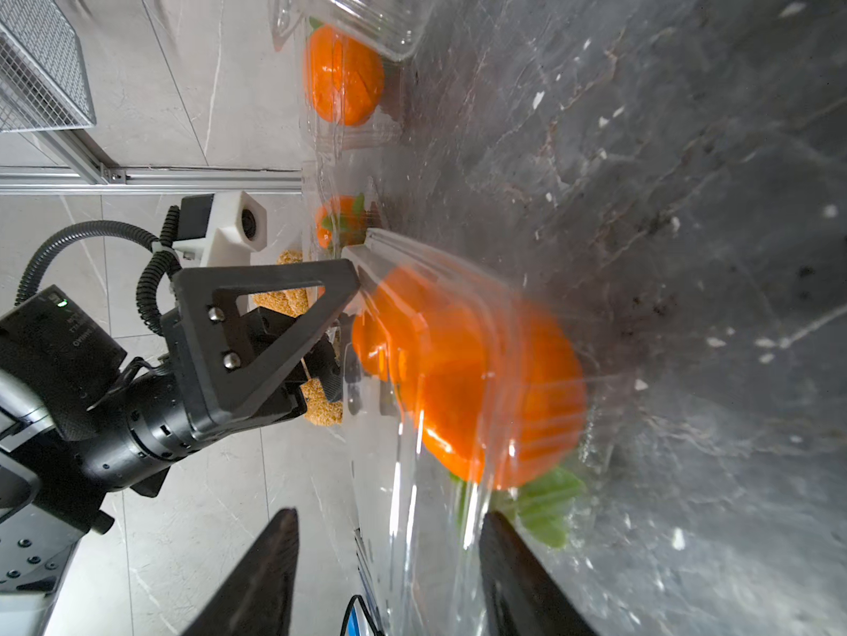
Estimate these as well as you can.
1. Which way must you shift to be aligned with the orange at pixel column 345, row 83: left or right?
left
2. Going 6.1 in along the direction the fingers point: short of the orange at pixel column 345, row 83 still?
yes
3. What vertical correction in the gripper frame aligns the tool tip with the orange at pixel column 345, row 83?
up 4.5 in
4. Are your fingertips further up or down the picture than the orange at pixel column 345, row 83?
down
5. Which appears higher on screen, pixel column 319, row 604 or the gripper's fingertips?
the gripper's fingertips
